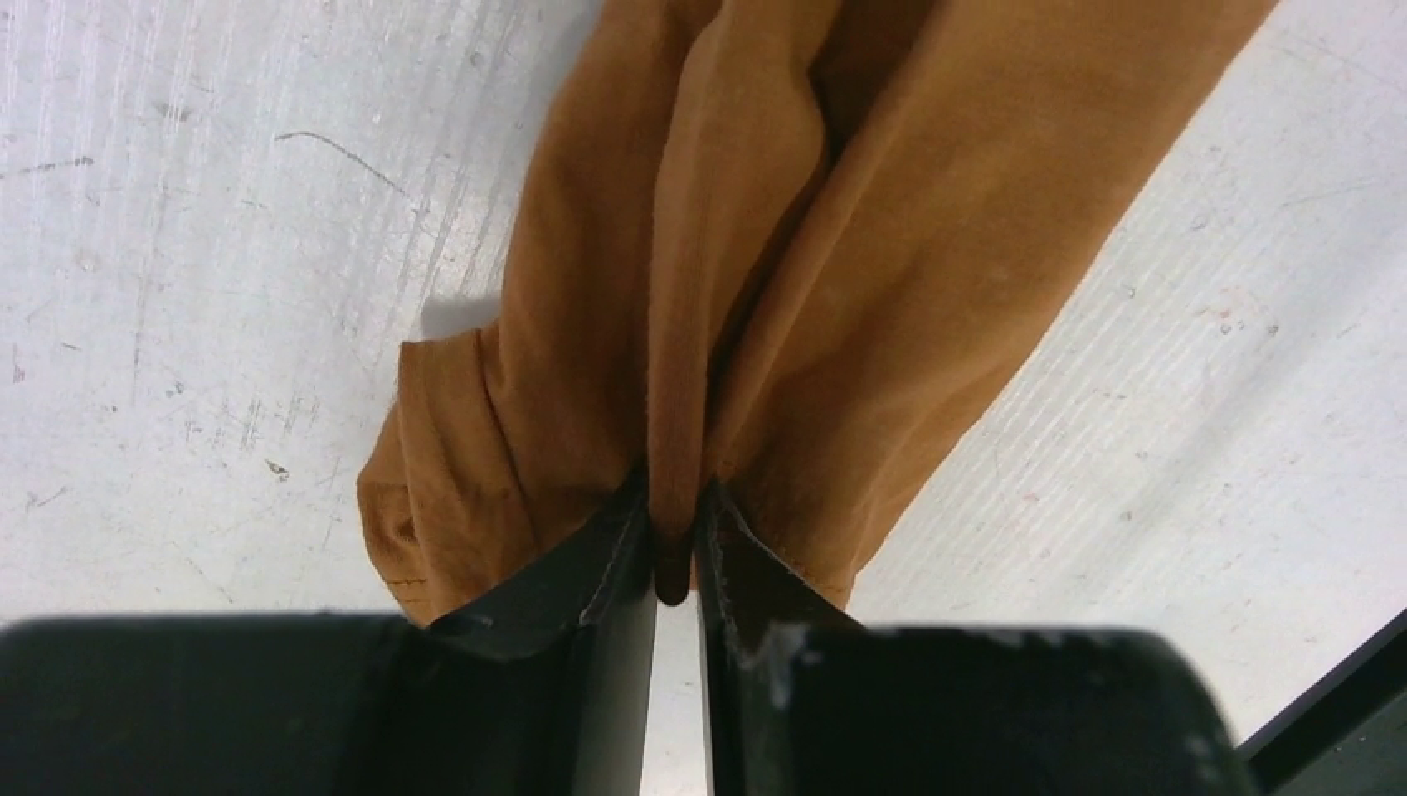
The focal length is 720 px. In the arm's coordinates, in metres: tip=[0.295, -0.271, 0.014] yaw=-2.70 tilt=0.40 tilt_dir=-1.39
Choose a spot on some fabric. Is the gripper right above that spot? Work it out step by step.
Fabric: at (837, 174)
Where the gripper would land: (673, 477)
Offset right in the picture ≈ 0.026 m
Offset up in the picture ≈ 0.065 m
Picture right, in the arm's axes = (cos(yaw), sin(yaw)) = (cos(-2.70), sin(-2.70)) = (-0.904, -0.427)
Picture up, in the arm's axes = (-sin(yaw), cos(yaw)) = (0.427, -0.904)
Move = offset right · picture right + offset up · picture up = 0.026 · (-0.904, -0.427) + 0.065 · (0.427, -0.904) = (0.004, -0.070) m
Goal = tip + move = (0.295, -0.271) + (0.004, -0.070) = (0.299, -0.341) m
Distance to move = √(0.004² + (-0.070)²) = 0.070 m
Lined up (within 0.02 m)? 0.070 ≥ 0.02, so no
